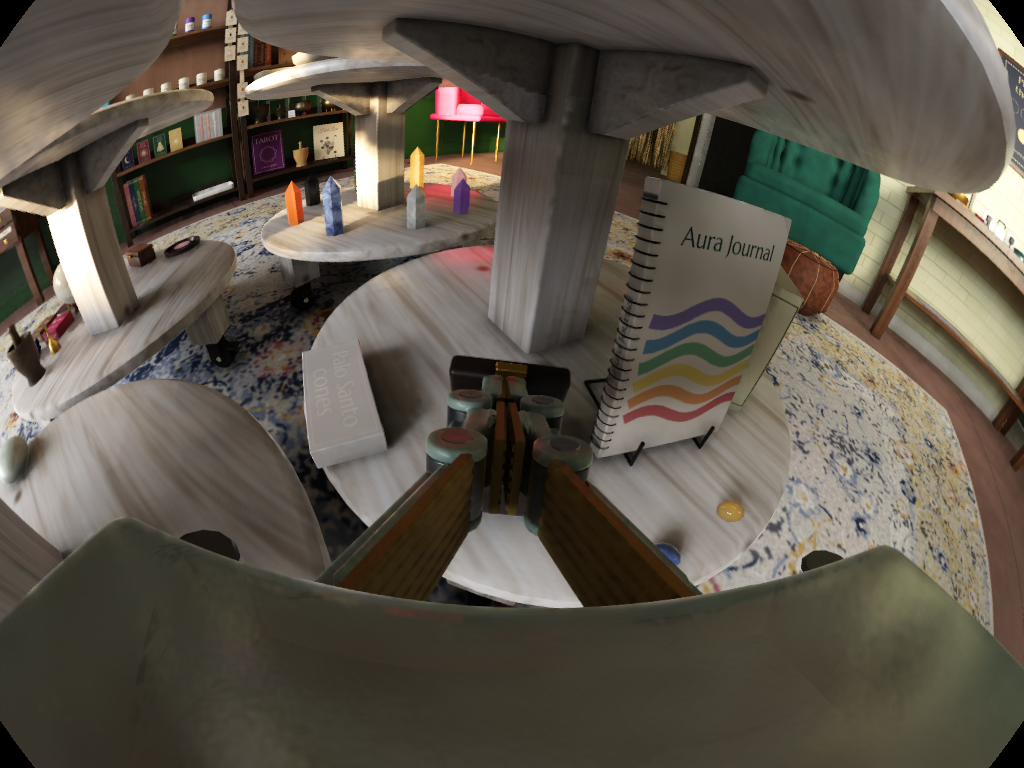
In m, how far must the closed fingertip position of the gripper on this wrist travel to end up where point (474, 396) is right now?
0.036

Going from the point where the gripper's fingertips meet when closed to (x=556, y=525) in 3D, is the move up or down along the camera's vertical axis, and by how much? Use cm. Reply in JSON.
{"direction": "down", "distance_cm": 2.7}

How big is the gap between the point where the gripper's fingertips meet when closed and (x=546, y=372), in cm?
4.3

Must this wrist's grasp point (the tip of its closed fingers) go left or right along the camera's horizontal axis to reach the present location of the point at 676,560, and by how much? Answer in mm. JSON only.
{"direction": "right", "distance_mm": 118}

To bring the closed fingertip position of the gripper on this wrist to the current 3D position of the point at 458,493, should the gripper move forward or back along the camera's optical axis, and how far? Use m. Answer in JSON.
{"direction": "back", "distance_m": 0.097}

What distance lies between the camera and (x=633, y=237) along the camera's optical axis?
1.338 metres

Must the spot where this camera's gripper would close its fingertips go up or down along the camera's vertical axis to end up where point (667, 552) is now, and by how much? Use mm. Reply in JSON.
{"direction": "down", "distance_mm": 99}

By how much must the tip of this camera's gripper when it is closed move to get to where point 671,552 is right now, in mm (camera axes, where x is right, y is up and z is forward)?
(115, -99, 20)

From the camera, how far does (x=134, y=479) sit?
202mm

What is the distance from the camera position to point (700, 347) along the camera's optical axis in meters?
0.251

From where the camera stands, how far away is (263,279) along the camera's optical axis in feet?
2.700

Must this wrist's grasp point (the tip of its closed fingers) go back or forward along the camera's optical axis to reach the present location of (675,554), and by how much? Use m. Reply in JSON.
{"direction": "forward", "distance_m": 0.020}

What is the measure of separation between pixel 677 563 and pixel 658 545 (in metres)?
0.019

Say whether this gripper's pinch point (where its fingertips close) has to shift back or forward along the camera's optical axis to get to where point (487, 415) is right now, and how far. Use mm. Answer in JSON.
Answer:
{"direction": "back", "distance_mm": 49}

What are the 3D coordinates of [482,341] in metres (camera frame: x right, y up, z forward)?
(-0.032, 0.046, 0.400)

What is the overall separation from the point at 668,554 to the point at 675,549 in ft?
0.033

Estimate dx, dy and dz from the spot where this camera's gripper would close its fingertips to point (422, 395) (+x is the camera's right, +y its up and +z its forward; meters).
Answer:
(-0.076, 0.006, 0.130)

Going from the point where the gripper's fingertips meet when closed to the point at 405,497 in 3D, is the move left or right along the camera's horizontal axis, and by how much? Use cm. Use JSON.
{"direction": "left", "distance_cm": 2.5}

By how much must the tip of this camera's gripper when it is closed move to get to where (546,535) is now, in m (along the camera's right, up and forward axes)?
(0.017, -0.034, -0.083)
